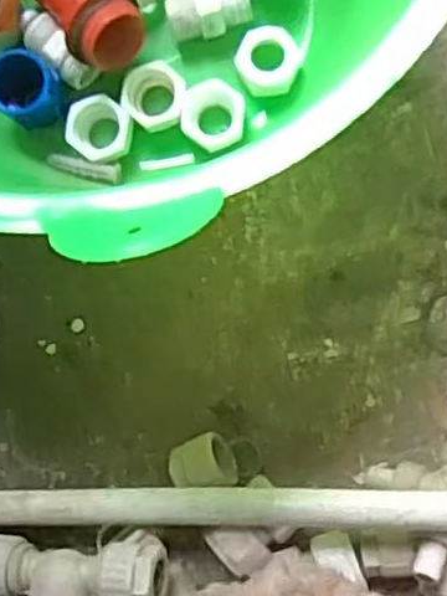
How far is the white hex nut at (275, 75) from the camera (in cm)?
40.1
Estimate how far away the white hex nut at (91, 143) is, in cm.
40.8
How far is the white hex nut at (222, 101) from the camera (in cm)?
40.2
